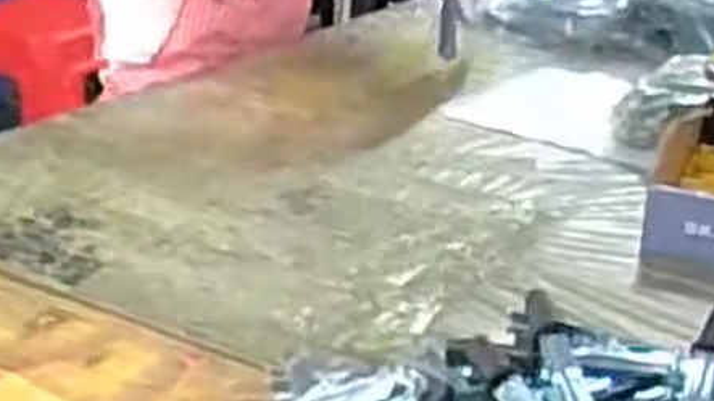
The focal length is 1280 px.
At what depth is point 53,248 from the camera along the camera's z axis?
1258 mm

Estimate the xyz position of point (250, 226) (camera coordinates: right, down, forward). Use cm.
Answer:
(-10.3, 2.6, 129.8)

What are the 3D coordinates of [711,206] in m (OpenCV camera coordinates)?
(0.348, 0.006, 1.231)

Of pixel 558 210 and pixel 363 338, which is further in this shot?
pixel 558 210

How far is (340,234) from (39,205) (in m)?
0.305

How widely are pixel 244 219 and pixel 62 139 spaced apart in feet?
1.076

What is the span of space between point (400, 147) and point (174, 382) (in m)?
0.536

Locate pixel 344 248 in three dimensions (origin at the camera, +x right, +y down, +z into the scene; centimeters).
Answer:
(-1.2, 4.7, 125.2)

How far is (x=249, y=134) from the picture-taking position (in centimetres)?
151.3

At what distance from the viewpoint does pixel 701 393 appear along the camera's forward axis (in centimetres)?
78.4

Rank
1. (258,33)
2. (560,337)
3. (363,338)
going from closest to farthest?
(560,337) < (363,338) < (258,33)

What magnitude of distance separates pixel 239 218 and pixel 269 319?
19.7cm

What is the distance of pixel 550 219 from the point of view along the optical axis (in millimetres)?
1347

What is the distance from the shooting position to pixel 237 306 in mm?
1160

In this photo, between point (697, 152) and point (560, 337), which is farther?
point (697, 152)

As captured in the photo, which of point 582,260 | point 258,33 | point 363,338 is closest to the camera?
point 363,338

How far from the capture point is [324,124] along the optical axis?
1540 millimetres

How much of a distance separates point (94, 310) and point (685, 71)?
0.832 metres

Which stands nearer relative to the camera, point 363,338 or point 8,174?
point 363,338

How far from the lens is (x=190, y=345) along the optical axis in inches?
42.86

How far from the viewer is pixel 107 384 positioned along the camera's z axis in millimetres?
1037

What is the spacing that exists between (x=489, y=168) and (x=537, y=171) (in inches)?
2.24

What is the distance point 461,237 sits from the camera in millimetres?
1287
